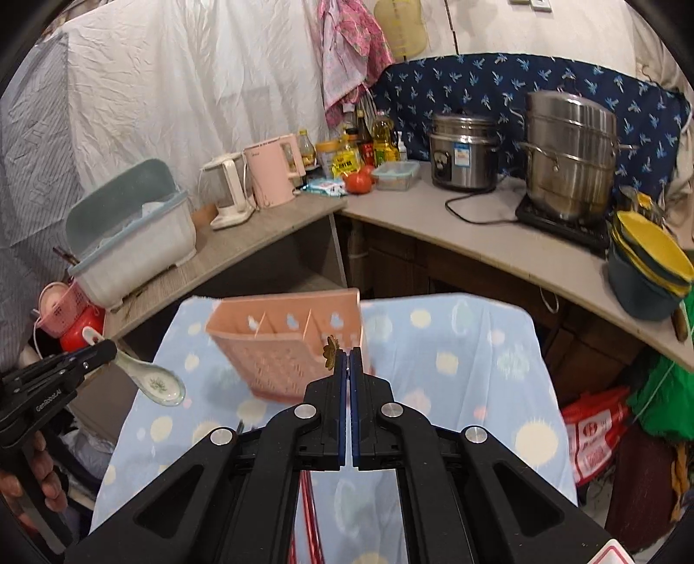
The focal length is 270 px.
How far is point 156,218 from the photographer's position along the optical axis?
0.522 meters

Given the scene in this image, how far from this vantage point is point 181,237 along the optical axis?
60.0 cm

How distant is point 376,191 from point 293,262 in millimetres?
503

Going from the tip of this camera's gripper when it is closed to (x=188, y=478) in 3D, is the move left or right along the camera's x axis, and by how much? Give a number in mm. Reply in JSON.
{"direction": "left", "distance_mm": 42}

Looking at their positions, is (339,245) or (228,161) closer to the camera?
(228,161)

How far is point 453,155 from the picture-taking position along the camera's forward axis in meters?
0.717

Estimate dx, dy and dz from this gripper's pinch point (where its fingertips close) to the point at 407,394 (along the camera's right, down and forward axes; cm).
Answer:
(7.7, 9.9, 20.6)

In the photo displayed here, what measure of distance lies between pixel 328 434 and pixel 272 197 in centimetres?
88.7

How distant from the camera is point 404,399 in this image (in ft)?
1.083

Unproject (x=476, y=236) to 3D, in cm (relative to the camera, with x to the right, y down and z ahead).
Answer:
(30.0, -13.2, 57.4)

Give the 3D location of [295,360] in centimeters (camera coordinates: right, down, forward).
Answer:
(-5.8, 7.4, 28.2)

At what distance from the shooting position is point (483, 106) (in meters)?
0.754

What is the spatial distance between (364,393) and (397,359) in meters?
0.305

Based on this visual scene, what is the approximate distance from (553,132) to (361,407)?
2.217 feet

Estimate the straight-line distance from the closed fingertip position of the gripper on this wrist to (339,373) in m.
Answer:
0.029

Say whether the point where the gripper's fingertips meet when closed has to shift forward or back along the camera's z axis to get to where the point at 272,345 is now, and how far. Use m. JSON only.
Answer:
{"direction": "forward", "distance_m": 0.139}

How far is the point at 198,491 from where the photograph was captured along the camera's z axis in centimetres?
4.2

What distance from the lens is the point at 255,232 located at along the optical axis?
715 millimetres

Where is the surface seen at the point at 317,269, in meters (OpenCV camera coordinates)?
(-0.129, -0.094, 1.092)

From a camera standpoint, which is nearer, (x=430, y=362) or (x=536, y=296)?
(x=430, y=362)

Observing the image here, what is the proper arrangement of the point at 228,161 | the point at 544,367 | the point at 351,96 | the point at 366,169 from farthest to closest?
the point at 351,96 → the point at 366,169 → the point at 228,161 → the point at 544,367

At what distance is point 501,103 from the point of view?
0.691m

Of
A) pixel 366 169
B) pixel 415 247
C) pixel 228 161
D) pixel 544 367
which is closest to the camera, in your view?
pixel 544 367

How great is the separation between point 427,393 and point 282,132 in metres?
1.067

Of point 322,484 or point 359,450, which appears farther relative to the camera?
point 322,484

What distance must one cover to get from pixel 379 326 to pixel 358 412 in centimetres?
34.7

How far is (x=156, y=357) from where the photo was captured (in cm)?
44.8
